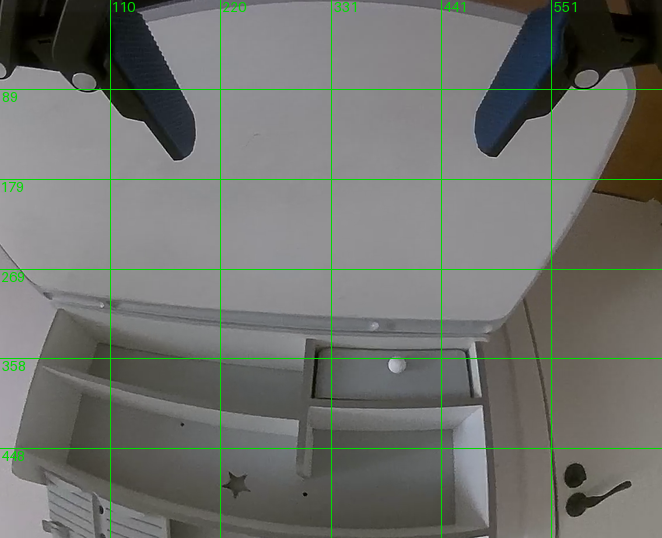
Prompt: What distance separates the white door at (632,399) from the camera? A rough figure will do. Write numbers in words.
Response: Five hundred sixty millimetres

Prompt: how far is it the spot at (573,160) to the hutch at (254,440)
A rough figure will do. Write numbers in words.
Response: Five hundred ninety-one millimetres

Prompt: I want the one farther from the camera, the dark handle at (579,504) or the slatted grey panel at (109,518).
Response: The dark handle

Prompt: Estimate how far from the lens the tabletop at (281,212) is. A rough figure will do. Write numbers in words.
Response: Three hundred fourteen millimetres

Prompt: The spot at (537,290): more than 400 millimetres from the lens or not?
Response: Yes

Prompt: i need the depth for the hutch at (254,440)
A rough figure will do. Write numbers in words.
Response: Five hundred forty-eight millimetres

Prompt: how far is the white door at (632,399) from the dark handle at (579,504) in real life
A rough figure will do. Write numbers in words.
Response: Two hundred eighty-seven millimetres

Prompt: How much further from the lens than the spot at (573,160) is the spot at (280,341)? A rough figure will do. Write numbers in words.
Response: Two hundred ninety-two millimetres

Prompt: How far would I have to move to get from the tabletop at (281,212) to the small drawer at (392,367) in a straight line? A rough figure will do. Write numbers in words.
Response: Two hundred eighty-eight millimetres

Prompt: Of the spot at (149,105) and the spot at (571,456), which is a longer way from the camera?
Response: The spot at (571,456)

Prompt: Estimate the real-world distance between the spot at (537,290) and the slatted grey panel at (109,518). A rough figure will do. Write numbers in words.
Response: Nine hundred seventy-three millimetres

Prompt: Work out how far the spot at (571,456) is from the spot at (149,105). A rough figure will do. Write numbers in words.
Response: Seven hundred ninety-seven millimetres

